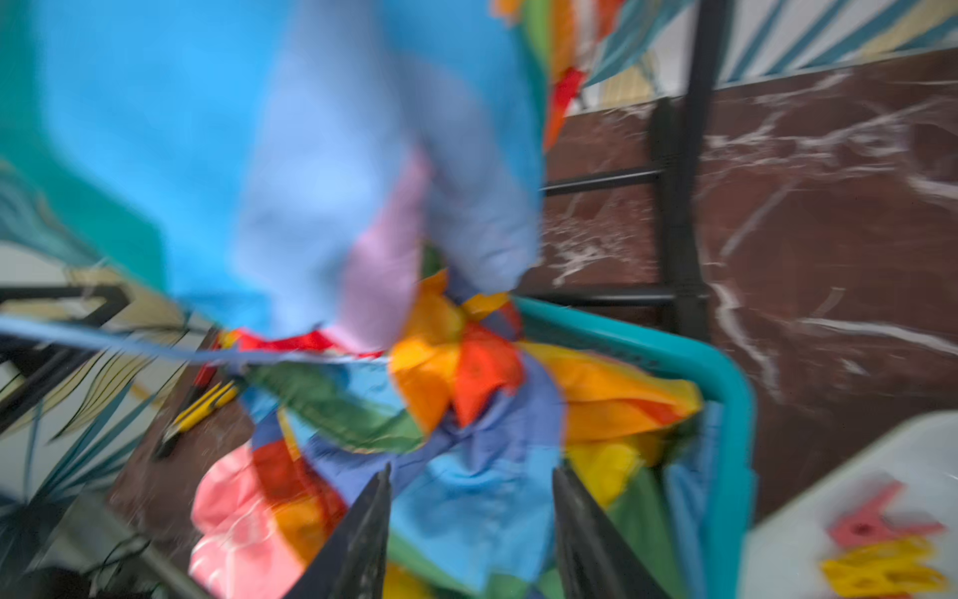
Prompt: For the fingers to point straight at the pink jacket @ (228,498), how much horizontal and vertical travel is needed?
Response: left by 178 mm; down by 145 mm

Prompt: If the gripper moves 40 mm in the direction it points, is it still short of the pink jacket @ (228,498), or not? (Y/N)
Response: Y

Prompt: Is the white tray @ (855,466) left or right of the robot hand?
Response: right

